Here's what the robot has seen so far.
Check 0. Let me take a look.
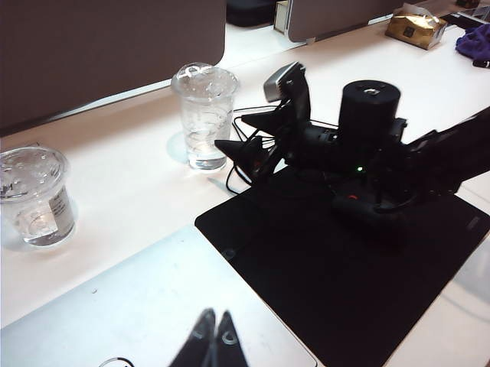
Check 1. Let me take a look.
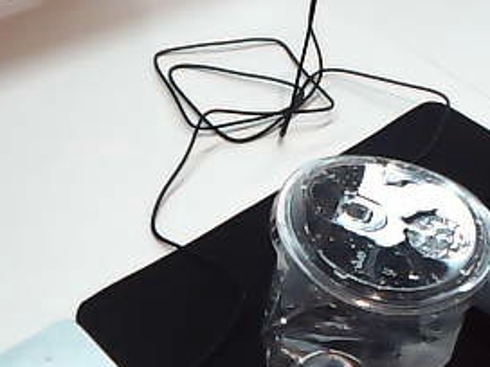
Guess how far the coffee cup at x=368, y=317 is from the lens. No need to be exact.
roughly 34 cm

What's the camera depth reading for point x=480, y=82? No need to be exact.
roughly 71 cm

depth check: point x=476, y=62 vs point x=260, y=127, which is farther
point x=476, y=62

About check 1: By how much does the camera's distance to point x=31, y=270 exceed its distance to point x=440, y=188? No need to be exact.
roughly 14 cm

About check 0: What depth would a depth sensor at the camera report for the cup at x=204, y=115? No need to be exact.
roughly 48 cm

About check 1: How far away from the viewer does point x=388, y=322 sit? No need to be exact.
roughly 34 cm

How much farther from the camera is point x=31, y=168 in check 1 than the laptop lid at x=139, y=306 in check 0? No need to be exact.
20 cm

